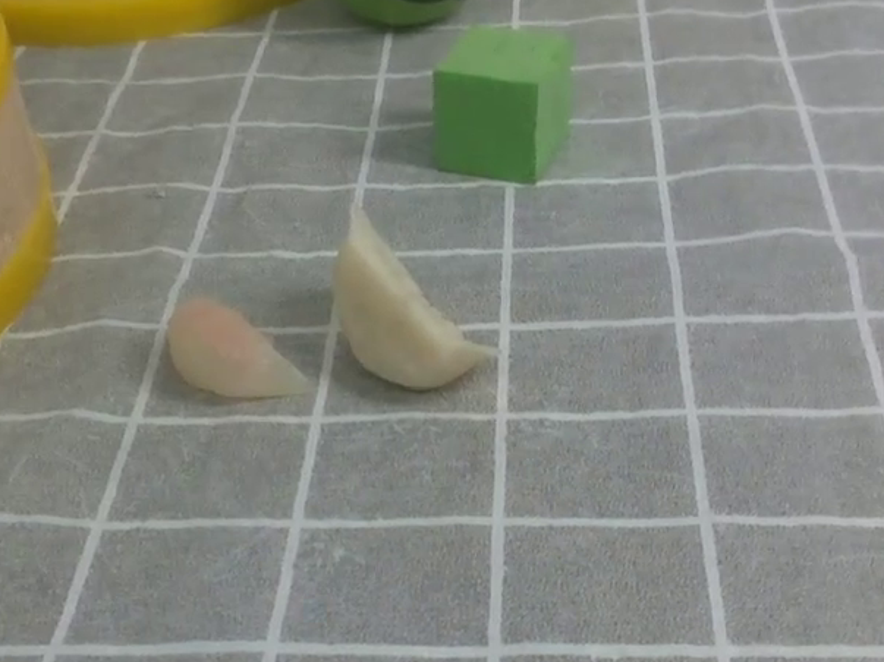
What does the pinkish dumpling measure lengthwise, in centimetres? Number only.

3.5

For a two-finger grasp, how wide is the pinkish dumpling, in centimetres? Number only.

2.2

